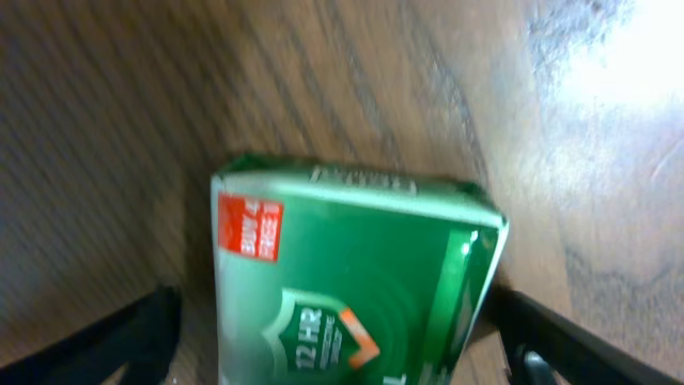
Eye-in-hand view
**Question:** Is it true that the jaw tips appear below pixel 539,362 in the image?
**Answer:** no

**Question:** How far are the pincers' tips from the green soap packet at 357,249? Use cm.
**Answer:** about 4.1 cm

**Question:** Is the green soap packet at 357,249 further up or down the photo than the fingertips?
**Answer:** up

